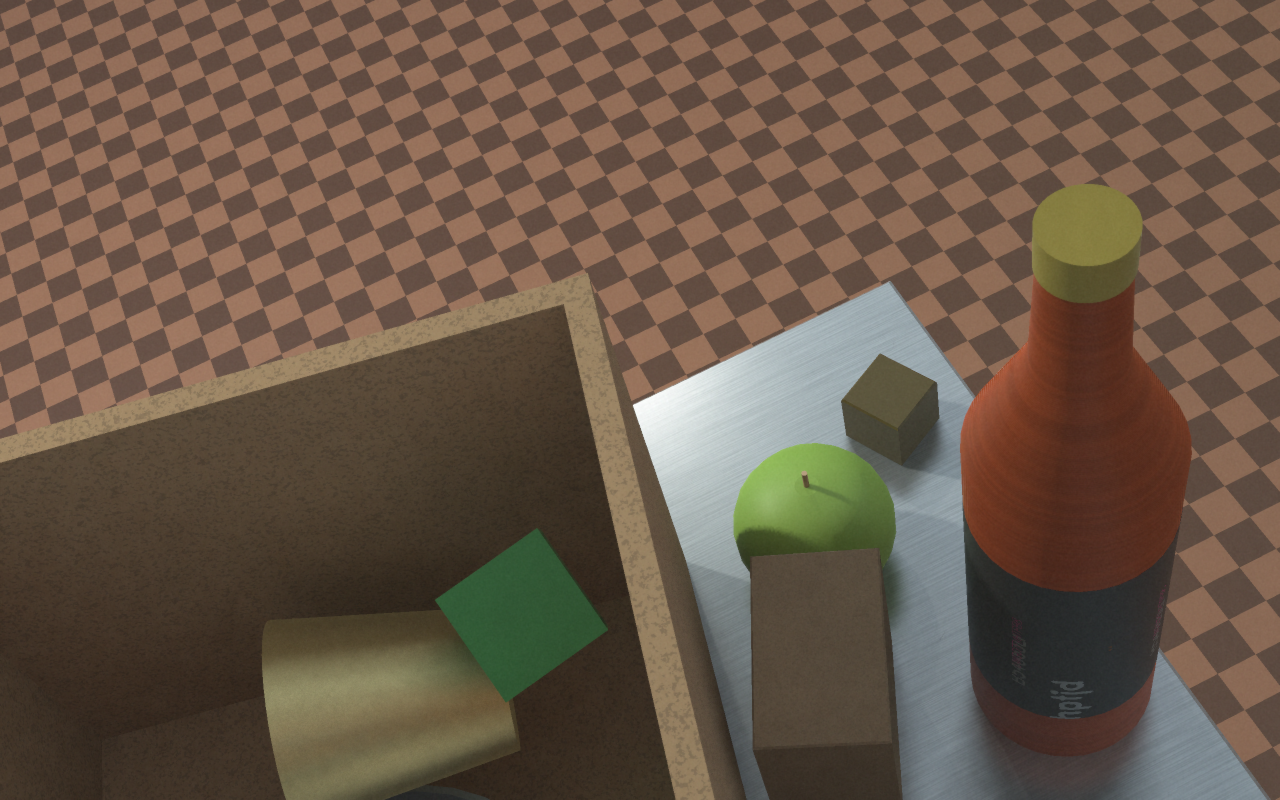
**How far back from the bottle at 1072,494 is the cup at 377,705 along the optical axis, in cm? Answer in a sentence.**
Relative to the camera, the cup at 377,705 is deeper than the bottle at 1072,494 by 10.7 centimetres.

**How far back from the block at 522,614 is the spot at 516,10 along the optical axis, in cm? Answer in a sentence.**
Relative to the camera, the spot at 516,10 is deeper than the block at 522,614 by 166.2 centimetres.

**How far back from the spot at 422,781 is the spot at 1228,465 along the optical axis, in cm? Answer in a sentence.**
Relative to the camera, the spot at 1228,465 is deeper than the spot at 422,781 by 101.3 centimetres.

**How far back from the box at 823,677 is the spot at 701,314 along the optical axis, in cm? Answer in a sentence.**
Relative to the camera, the spot at 701,314 is deeper than the box at 823,677 by 127.2 centimetres.

